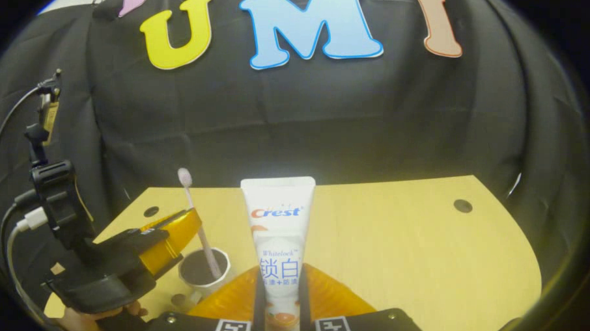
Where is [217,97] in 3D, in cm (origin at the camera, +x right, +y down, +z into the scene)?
(-22.6, -24.3, 59.6)

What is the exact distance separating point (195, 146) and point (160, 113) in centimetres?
19.8

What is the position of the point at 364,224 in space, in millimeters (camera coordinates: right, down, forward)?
(150, 137, 424)

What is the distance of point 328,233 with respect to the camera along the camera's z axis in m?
0.413

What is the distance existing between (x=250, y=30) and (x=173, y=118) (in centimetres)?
41.3

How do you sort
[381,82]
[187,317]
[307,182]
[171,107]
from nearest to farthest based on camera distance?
[187,317], [307,182], [381,82], [171,107]

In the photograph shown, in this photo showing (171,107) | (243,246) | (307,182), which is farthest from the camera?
(171,107)

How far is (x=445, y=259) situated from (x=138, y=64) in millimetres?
1067

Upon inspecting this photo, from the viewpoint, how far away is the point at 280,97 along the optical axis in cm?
56.3

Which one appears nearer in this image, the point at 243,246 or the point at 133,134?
the point at 243,246

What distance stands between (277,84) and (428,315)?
658mm

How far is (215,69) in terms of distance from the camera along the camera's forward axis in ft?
1.833

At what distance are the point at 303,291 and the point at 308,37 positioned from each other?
59.2cm

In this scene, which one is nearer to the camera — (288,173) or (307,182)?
(307,182)

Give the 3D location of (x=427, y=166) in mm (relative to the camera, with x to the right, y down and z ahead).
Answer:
(402, -11, 564)

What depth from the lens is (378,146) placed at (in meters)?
0.564

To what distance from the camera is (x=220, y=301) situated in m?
0.082

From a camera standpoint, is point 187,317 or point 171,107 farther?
point 171,107

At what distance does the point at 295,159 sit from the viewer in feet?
2.054

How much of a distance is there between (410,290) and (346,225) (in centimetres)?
20.9

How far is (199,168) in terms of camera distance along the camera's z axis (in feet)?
2.312

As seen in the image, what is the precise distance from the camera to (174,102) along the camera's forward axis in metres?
0.616

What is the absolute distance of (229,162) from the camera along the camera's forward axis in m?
0.674
